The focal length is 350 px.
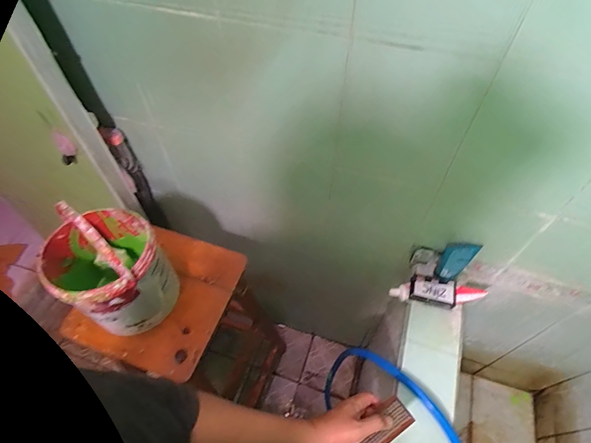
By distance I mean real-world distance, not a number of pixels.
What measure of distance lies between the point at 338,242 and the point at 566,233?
0.569 meters

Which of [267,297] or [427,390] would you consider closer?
[427,390]

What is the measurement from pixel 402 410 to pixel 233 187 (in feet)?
2.189

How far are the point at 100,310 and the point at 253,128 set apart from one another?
1.525 feet

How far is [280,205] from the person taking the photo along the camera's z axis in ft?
3.309

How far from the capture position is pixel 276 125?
29.07 inches

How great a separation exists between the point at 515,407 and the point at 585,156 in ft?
3.565

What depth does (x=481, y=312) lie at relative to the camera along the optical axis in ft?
3.286

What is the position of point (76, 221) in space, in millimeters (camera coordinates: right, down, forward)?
(-346, -1, 561)

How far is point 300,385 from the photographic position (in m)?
1.512

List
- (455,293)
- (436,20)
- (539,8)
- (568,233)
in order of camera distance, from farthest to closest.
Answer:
(455,293), (568,233), (436,20), (539,8)

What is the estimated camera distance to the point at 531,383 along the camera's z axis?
4.021ft

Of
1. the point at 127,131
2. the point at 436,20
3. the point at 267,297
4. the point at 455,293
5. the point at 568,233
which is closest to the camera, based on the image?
the point at 436,20

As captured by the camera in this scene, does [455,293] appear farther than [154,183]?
No

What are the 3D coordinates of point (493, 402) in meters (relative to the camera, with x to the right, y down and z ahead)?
(0.710, 0.651, 1.271)

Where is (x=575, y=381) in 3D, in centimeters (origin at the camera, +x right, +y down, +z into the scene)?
(85.6, 49.1, 108.3)

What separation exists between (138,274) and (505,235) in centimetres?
70.8

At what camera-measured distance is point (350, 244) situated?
1.079 meters

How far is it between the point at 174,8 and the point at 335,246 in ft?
2.419

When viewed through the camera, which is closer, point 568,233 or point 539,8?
point 539,8

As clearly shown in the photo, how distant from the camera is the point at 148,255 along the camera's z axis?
63.6 cm

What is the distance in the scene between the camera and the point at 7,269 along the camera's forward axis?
7.405 ft

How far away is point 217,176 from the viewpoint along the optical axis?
0.957 meters
